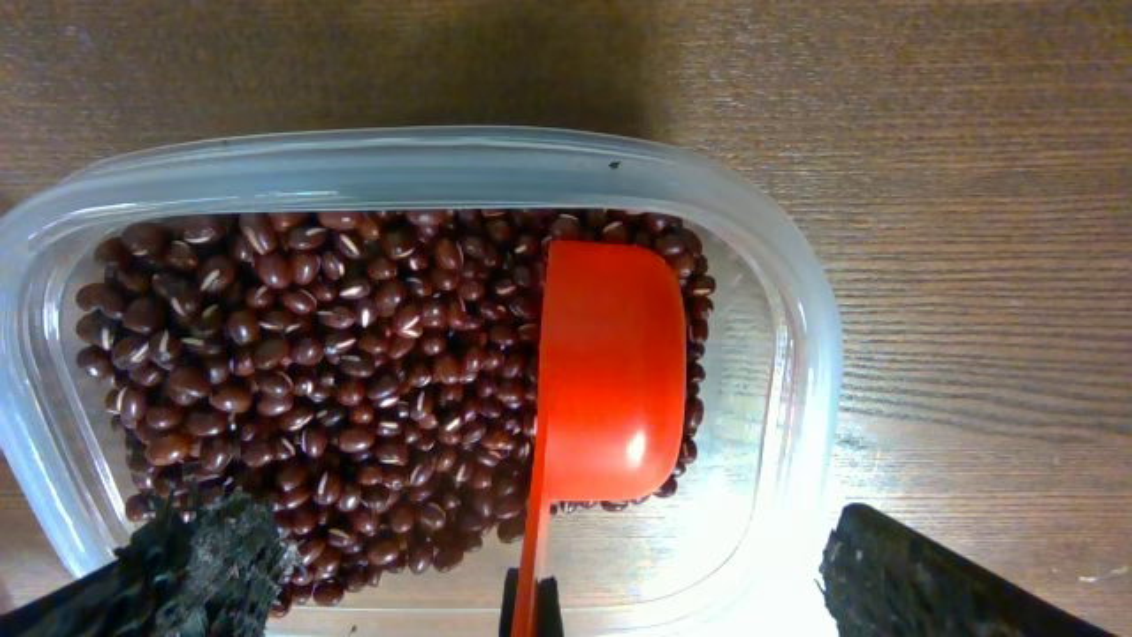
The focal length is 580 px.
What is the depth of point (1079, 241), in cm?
16.9
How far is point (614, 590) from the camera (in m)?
0.226
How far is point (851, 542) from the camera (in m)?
0.088
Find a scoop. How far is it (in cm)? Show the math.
Pixel: (611, 342)
Endpoints: (537, 437), (678, 451)
Span in the image = sqrt((678 - 537)^2 + (451 - 437)^2) = 142 px
Actual span: about 2.8 cm
Depth = focal length * actual span / span in the image = 580 * 2.8 / 142 = 11.4 cm
